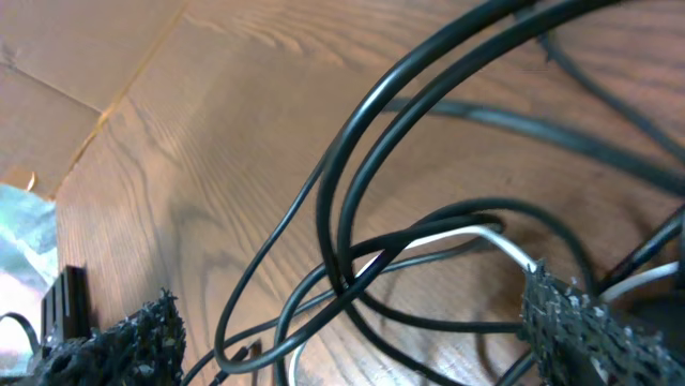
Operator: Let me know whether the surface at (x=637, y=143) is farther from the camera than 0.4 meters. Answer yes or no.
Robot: No
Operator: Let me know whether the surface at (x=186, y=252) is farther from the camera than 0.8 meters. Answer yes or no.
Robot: No
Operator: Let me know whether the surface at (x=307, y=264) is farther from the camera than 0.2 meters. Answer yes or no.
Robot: Yes
